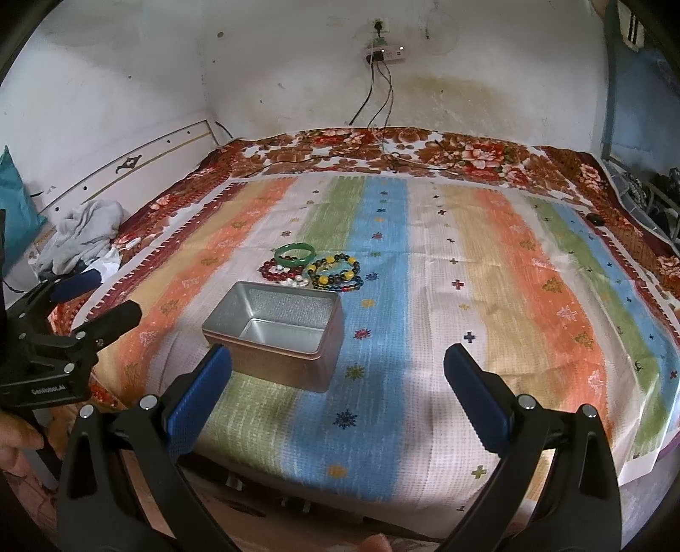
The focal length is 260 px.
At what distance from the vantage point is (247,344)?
0.246m

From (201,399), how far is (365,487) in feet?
0.685

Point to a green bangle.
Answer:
(294, 254)

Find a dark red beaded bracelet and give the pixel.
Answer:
[275, 275]

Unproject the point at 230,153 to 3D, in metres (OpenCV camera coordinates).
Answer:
(-0.526, -0.584, 1.080)

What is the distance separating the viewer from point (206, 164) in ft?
3.491

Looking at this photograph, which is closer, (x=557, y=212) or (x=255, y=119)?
(x=557, y=212)

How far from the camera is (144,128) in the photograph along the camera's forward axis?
784 millimetres

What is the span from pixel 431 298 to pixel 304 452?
0.878 ft

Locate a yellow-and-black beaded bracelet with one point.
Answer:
(336,272)

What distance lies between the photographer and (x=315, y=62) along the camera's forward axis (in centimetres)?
90.5

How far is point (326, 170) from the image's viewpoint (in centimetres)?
84.0

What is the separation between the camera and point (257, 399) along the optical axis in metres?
0.261

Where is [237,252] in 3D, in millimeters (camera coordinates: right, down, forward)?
(-207, -46, 499)

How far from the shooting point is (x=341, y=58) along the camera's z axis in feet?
2.862

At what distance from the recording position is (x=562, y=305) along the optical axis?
0.312 meters

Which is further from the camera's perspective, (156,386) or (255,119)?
(255,119)

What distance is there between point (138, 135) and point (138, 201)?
320 millimetres

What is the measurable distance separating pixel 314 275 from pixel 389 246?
152mm

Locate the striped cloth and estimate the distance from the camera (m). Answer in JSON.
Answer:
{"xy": [489, 276], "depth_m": 0.395}

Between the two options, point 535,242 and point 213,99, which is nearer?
point 535,242
